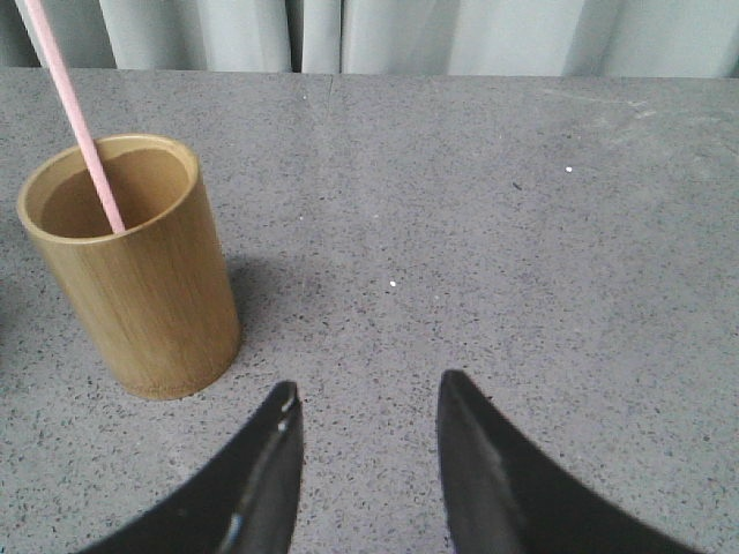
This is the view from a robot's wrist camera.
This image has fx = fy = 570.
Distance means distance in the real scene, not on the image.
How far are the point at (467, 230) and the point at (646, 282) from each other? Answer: Approximately 5.1 in
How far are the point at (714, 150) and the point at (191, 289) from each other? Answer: Approximately 18.6 in
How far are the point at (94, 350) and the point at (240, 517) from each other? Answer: Approximately 12.9 in
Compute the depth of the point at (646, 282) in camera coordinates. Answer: Approximately 15.7 in
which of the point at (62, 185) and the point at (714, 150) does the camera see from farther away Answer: The point at (714, 150)
